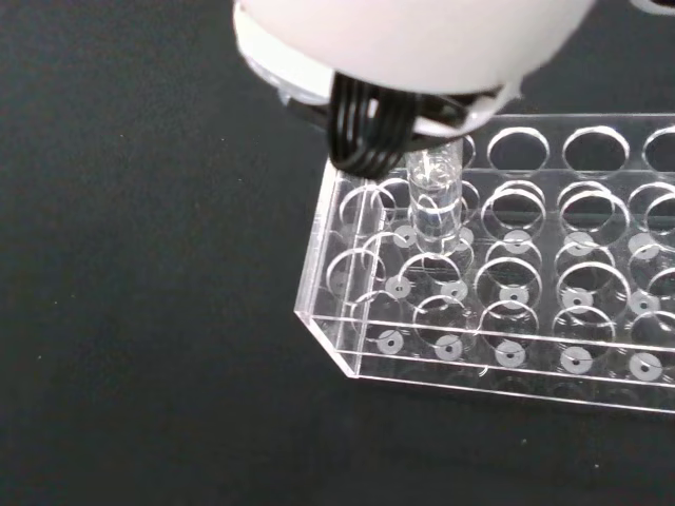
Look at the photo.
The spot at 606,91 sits 0.30 meters from the camera.
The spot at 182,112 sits 0.35 meters from the camera.
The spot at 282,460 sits 0.26 meters from the camera.
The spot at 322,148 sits 0.32 meters from the camera.
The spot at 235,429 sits 0.27 meters from the camera.
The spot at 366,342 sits 0.27 meters from the camera.
